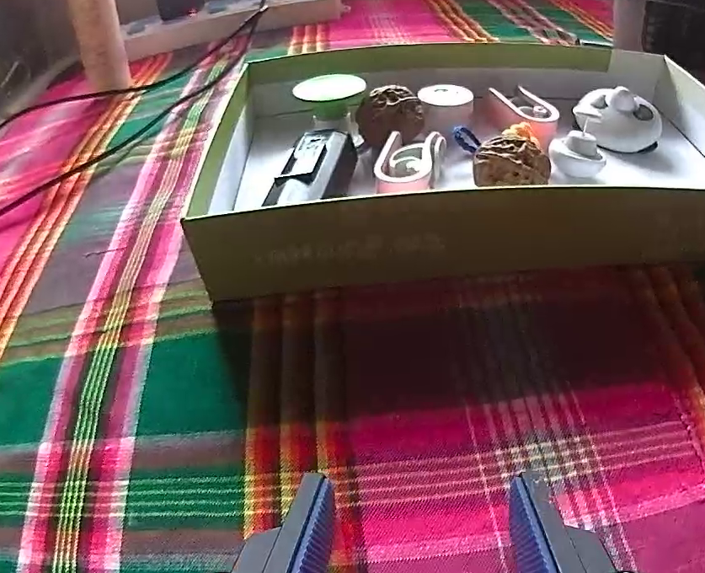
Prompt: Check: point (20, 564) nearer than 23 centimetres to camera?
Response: yep

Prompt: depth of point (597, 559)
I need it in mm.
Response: Maybe 74 millimetres.

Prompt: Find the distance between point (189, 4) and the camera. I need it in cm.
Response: Its depth is about 43 centimetres.

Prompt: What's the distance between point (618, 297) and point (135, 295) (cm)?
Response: Straight line: 18 centimetres.

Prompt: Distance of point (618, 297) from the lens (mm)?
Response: 162 millimetres or so.

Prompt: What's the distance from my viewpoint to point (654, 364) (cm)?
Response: Maybe 14 centimetres.

